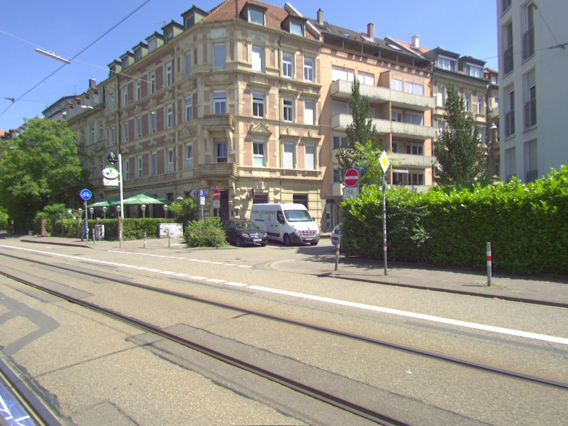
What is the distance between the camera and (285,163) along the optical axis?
28304mm

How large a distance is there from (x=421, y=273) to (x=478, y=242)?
67.0 inches

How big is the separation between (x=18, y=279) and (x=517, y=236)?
12711 mm

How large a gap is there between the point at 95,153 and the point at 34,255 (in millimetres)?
26095

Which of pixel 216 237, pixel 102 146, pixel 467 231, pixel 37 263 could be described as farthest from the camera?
pixel 102 146

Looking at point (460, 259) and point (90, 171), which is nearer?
point (460, 259)

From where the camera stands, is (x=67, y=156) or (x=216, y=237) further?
(x=67, y=156)

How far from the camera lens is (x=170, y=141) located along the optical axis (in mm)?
28936

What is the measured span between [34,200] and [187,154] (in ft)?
56.0

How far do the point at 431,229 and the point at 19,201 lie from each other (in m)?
36.2

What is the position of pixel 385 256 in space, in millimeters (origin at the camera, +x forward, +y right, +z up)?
(10947, 3096, -1306)

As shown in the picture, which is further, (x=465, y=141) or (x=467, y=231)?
(x=465, y=141)

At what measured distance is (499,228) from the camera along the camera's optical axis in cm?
902

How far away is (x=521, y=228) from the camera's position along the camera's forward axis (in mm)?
8748

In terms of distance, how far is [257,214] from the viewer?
23509 mm

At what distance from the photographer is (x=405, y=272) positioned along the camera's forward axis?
9.34 meters

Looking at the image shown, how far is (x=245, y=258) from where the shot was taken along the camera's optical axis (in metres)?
13.8

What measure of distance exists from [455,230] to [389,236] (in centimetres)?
184

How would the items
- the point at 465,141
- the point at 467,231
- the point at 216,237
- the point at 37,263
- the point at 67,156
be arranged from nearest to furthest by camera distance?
the point at 467,231 < the point at 37,263 < the point at 216,237 < the point at 465,141 < the point at 67,156

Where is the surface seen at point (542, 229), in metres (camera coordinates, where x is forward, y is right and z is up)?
(8.47, 6.04, -0.36)

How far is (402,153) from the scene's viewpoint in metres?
34.3

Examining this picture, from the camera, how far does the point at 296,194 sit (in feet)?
93.9

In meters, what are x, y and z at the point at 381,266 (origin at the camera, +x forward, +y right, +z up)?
(10.57, 2.86, -1.53)
